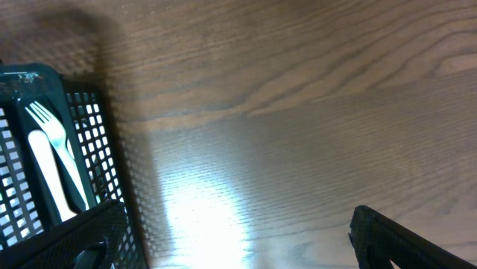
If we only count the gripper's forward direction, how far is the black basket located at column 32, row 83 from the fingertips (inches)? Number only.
6.3

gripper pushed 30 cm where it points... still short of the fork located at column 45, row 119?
Nope

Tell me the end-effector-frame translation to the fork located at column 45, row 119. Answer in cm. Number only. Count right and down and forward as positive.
(-22.0, 2.8, 18.4)

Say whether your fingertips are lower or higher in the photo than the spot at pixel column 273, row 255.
Higher

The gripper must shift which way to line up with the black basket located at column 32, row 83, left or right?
left

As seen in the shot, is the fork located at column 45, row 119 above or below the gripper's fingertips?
Above

